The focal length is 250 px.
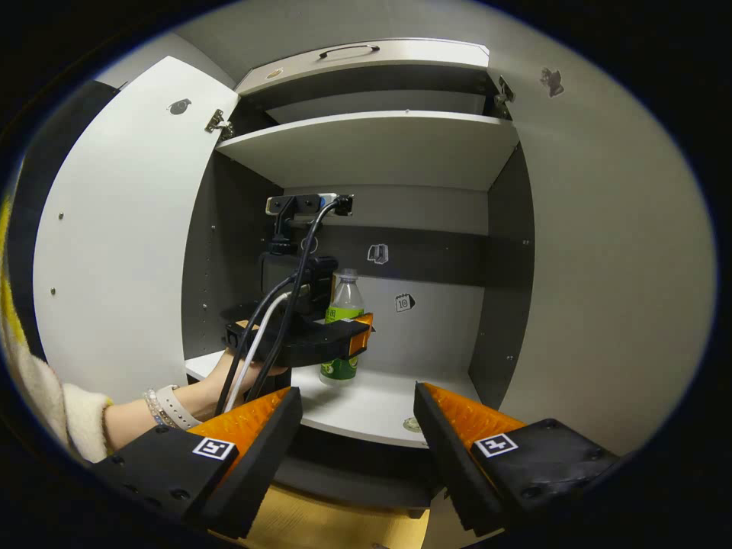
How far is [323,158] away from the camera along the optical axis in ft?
1.283

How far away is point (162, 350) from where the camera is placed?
10.26 inches

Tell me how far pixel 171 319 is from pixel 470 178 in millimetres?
587

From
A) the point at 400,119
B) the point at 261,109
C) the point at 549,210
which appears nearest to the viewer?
the point at 549,210

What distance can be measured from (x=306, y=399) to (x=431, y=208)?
17.70 inches

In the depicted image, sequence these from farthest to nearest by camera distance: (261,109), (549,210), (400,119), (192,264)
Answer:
1. (261,109)
2. (192,264)
3. (400,119)
4. (549,210)

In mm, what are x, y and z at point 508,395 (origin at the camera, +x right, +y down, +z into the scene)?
(146, 136, 187)

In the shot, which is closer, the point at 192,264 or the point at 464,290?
the point at 192,264

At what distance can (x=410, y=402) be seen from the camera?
32.7 centimetres

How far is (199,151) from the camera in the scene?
0.924 ft

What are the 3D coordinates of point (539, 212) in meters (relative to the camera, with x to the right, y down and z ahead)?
(0.164, -0.067, 0.180)

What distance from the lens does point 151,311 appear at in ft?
0.808

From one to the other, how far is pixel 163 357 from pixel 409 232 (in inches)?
20.21

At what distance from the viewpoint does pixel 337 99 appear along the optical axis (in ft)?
1.236

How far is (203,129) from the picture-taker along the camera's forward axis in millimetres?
272

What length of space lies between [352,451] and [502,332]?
0.433 meters

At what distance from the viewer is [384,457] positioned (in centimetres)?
39.8

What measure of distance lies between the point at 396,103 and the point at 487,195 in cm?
28.9

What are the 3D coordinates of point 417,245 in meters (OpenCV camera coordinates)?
(0.102, -0.066, 0.471)

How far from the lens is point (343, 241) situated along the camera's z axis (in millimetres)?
504

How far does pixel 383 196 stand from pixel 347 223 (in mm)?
101

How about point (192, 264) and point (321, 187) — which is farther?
point (321, 187)
